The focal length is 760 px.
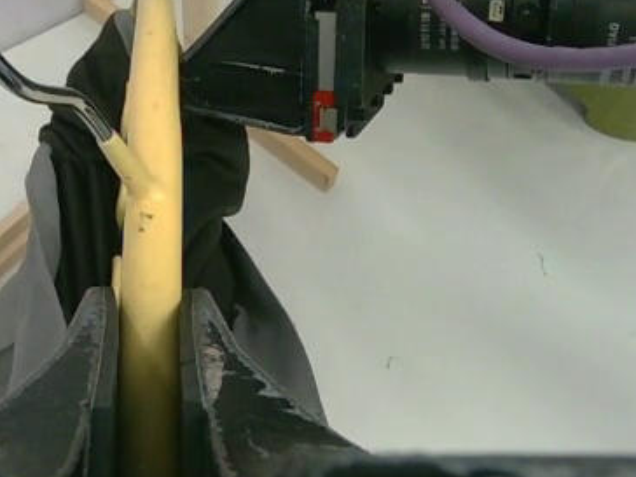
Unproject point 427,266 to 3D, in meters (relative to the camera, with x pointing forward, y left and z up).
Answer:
(0.574, -0.074, -0.019)

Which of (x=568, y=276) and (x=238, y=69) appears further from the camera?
(x=568, y=276)

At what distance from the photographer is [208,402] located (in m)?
0.087

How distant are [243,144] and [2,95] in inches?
14.14

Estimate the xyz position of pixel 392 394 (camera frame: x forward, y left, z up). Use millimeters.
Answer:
(530, -46, -103)

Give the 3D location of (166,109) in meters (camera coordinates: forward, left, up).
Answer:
(0.158, 0.032, 0.028)

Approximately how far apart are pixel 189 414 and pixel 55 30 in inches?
24.48

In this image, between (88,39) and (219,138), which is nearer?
(219,138)

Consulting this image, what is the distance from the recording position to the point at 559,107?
649 mm

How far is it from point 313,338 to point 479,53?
0.304 meters

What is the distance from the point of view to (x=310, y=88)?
0.940 ft

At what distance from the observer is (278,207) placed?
1.904ft

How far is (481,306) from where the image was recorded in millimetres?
566

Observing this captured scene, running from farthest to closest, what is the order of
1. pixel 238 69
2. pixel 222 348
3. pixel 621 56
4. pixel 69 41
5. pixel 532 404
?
pixel 69 41
pixel 532 404
pixel 238 69
pixel 621 56
pixel 222 348

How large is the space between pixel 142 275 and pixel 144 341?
0.076 ft

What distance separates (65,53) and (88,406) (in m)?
0.598

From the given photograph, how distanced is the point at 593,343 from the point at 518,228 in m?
0.094

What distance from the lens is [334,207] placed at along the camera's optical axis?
586 millimetres

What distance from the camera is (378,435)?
1.694 feet

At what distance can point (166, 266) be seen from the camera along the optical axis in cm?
13.1

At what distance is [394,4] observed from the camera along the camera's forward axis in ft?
0.883

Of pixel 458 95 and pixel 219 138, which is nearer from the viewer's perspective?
pixel 219 138

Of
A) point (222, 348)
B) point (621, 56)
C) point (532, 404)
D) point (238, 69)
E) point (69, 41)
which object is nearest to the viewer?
point (222, 348)
